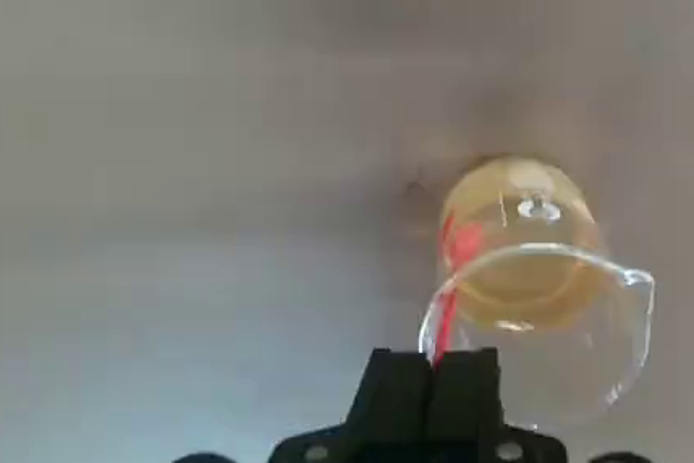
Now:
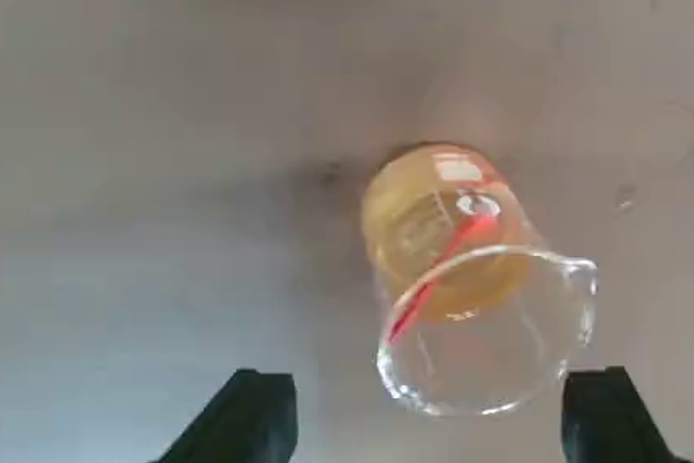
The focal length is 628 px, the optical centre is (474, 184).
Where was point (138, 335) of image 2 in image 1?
[234, 321]
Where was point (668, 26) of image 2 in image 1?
out of view
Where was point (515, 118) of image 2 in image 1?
[595, 135]
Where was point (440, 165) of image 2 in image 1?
[511, 172]
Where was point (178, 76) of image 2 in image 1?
[279, 85]
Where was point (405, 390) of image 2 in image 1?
hidden
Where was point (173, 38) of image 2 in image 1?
[276, 50]
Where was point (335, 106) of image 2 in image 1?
[419, 116]
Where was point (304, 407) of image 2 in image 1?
hidden
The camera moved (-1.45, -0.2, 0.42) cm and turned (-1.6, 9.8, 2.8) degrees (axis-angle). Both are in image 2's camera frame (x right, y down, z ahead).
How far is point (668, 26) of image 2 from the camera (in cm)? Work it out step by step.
Match in image 1: out of view, so can't triangulate
Estimated depth ≈ 28.5 cm
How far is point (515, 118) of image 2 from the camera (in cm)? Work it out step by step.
Match in image 1: (595, 135)
Lens distortion: small
With the camera's turn undone = (595, 135) rotated by (1.6, -9.8, -2.8) degrees = (483, 115)
Shift in x = 483 − 515 = -32 px
Pixels from centre = 483 − 474 = 9 px
Depth = (focal length × move right − pixels from centre × move ahead) / shift = (628 × (-1.45) − 9 × 0.42) / (-32) = (-910.6 − 3.78) / (-32) = -914.38 / (-32) = 28.6 cm
